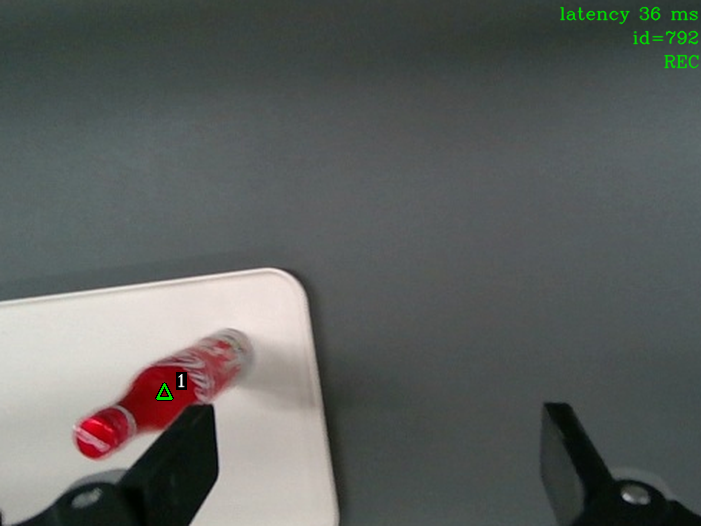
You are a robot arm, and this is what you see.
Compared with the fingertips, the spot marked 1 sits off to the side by 6.5 inches left.
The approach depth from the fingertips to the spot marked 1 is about 8.9 inches.
